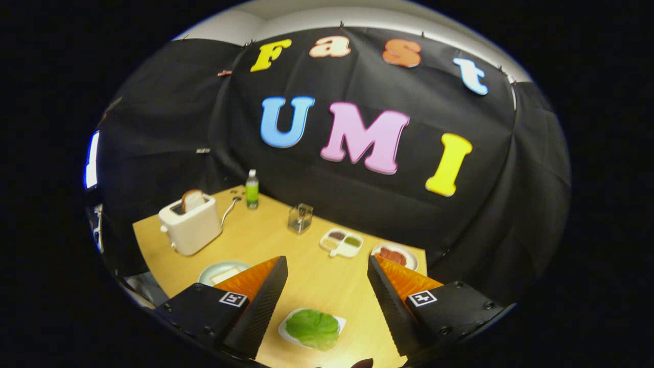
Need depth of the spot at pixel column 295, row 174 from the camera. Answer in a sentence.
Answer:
The depth at the spot at pixel column 295, row 174 is 0.847 m.
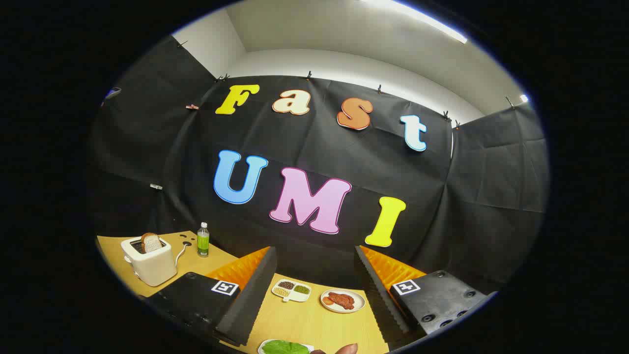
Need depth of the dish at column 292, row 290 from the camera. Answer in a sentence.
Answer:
The depth at the dish at column 292, row 290 is 0.527 m.
